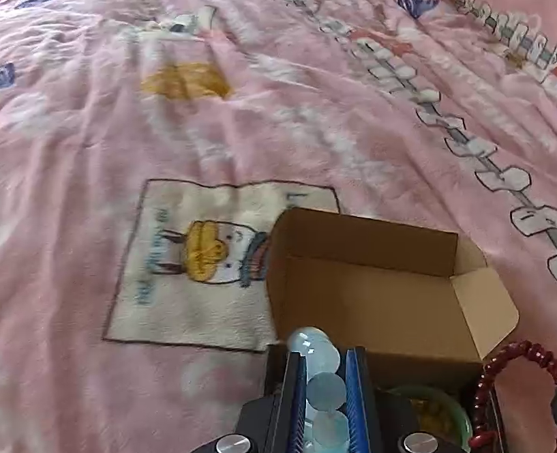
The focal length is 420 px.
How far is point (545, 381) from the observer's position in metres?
0.263

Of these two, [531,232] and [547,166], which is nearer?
[531,232]

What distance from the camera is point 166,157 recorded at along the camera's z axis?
0.422m

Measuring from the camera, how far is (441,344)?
0.264 metres

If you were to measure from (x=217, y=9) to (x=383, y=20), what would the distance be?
13.85 inches

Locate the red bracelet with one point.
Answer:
[523,398]

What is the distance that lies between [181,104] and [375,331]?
0.370 m

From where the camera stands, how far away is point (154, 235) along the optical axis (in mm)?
345

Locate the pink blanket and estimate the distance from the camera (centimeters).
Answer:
(121,138), 44.1 centimeters

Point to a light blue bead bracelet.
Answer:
(325, 404)

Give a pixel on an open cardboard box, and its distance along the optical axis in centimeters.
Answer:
(393, 288), 31.6 centimeters

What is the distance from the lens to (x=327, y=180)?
0.407 metres

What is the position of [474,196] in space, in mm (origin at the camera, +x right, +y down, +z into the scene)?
(205, -35, 407)

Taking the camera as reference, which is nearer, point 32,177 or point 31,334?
point 31,334

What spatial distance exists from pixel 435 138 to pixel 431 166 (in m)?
0.054

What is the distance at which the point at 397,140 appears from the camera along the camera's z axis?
46.2 cm

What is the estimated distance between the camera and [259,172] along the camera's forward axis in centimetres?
41.1

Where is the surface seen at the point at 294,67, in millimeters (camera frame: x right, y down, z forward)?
(20, -229, 575)

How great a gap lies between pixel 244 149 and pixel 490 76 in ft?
1.620

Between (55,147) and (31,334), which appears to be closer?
(31,334)

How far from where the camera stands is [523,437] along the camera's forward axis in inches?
9.07
